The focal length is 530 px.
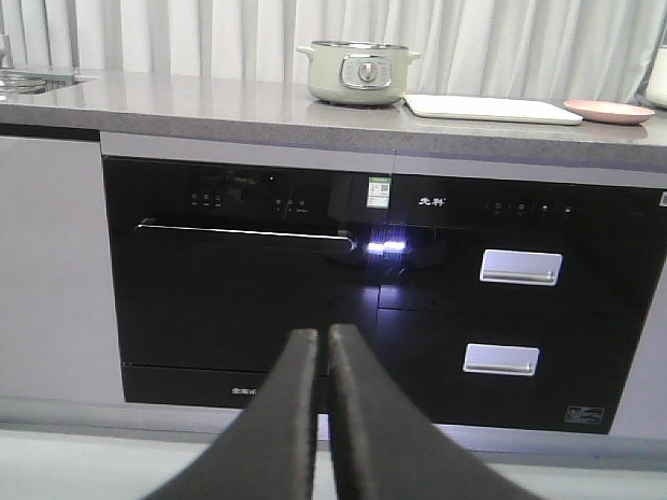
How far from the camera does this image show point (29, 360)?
1.265 m

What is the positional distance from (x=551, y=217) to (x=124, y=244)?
2.953ft

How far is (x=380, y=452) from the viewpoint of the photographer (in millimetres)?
71

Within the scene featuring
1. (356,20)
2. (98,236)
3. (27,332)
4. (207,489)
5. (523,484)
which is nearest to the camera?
(207,489)

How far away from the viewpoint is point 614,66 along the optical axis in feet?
5.165

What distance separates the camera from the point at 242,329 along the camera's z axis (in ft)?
4.017

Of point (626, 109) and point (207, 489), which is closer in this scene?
point (207, 489)

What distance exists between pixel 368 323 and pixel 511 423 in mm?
453

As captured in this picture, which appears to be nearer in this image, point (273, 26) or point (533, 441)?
point (533, 441)

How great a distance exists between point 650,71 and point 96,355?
5.567ft

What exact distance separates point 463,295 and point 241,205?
1.713ft

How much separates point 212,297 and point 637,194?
2.996 ft

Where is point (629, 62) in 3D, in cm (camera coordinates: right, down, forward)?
(87.6, -55.5, 158.5)

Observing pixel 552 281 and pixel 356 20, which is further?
pixel 356 20

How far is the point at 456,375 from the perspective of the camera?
1279 millimetres

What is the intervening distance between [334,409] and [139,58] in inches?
67.22

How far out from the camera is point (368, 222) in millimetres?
1117

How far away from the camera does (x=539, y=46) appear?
5.174 feet

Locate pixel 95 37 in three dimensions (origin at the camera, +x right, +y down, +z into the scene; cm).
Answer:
(-71.4, -63.9, 156.1)

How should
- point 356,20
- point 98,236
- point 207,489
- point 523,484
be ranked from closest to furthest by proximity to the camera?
point 207,489 < point 98,236 < point 523,484 < point 356,20

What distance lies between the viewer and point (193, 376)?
50.50 inches

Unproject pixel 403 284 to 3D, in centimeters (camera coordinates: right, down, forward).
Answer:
(15.5, 7.5, 117.7)

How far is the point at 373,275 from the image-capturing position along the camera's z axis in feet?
3.833
